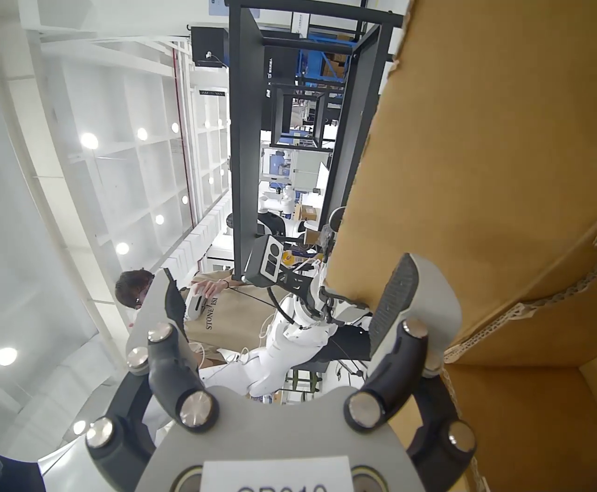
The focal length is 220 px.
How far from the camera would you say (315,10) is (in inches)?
17.24

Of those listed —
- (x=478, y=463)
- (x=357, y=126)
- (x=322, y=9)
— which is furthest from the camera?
(x=357, y=126)

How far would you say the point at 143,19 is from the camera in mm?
2482

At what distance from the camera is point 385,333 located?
83 mm

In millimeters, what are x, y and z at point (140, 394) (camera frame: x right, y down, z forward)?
(-51, 50, 73)

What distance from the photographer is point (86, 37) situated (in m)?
2.53

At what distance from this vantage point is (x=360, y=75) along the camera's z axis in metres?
0.62

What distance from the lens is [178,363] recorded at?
7.1cm

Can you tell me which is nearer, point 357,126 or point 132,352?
point 132,352

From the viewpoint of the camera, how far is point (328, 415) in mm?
59

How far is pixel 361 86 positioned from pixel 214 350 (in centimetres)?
110.6

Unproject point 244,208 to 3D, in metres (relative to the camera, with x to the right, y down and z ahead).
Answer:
(-0.166, -0.122, 0.759)

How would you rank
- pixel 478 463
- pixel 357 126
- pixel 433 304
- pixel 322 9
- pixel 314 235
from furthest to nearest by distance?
1. pixel 314 235
2. pixel 357 126
3. pixel 322 9
4. pixel 478 463
5. pixel 433 304

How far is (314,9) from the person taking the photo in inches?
17.18

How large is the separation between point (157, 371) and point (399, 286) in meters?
0.09

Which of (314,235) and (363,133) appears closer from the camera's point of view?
(363,133)

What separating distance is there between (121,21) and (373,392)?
434.9 centimetres

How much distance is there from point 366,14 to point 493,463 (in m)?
0.71

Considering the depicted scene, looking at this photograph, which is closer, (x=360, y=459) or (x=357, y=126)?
(x=360, y=459)

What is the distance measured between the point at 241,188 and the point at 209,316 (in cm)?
61.8

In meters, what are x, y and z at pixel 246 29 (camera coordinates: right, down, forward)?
(-0.120, -0.550, 0.531)

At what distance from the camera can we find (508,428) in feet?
0.50
